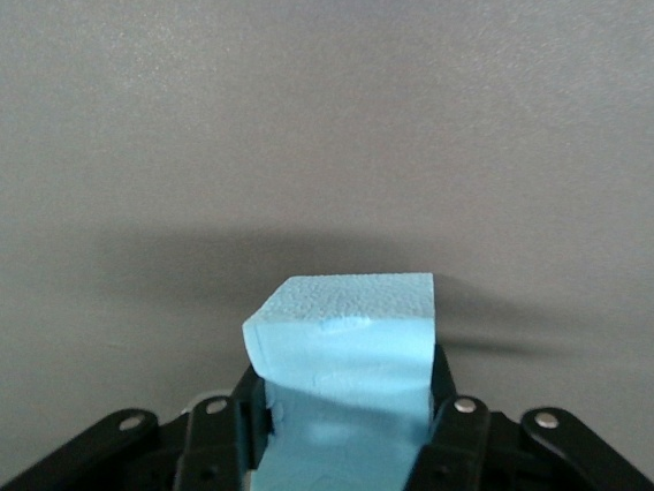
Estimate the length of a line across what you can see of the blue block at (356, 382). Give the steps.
Physical size ≈ 4.8 cm
Edge pixels: (266, 382), (430, 382)
Size in pixels = 430 − 266 = 164 px
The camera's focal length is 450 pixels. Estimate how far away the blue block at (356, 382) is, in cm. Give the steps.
Depth = focal length × physical size ÷ size in pixels = 450 × 4.8 ÷ 164 = 13.2 cm
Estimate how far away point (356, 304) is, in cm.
13.8
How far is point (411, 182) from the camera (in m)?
0.188
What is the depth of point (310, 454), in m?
0.135
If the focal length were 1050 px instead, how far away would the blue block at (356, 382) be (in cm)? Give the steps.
Depth = focal length × physical size ÷ size in pixels = 1050 × 4.8 ÷ 164 = 30.7 cm
